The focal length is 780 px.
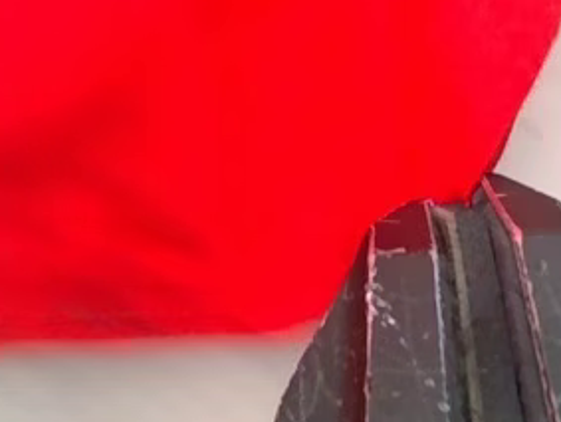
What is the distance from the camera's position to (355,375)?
62mm

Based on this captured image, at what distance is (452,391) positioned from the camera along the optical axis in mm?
60

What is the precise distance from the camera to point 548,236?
0.226 ft

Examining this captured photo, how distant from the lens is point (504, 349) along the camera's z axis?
0.208 ft

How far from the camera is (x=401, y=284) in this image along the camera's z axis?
6.7 centimetres

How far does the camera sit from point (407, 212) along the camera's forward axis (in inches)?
3.13

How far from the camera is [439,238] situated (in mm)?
74

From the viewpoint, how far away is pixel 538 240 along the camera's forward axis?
0.223 feet
